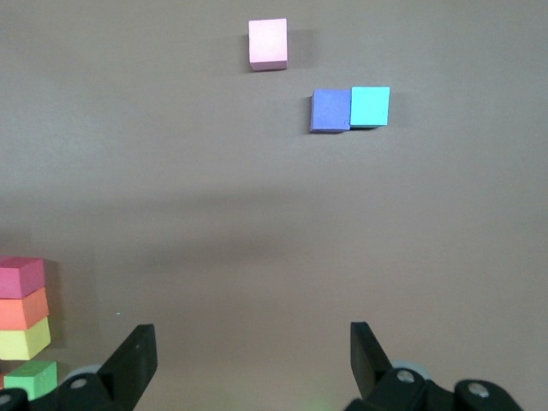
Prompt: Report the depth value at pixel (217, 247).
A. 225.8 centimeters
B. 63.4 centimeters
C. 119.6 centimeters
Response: B

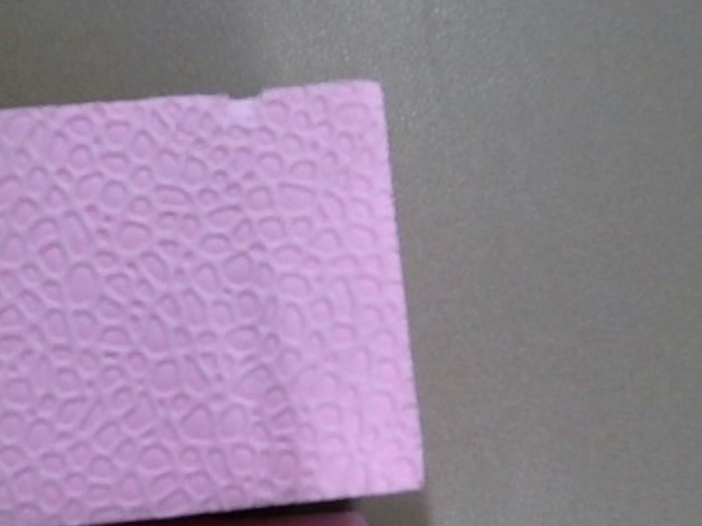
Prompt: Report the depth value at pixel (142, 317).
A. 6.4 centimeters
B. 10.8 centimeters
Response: B

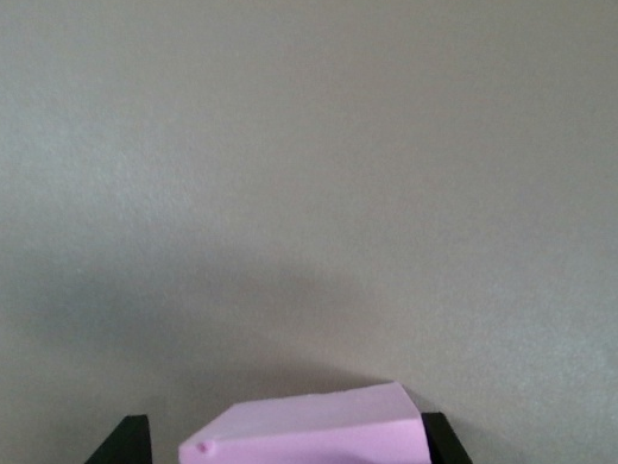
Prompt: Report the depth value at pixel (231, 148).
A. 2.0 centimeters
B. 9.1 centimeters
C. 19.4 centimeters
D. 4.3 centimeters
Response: C

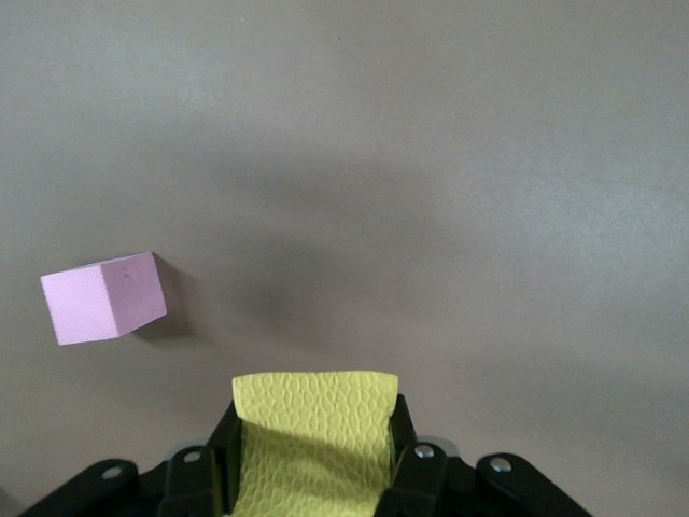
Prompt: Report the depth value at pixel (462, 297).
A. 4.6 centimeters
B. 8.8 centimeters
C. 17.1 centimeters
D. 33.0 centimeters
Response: D

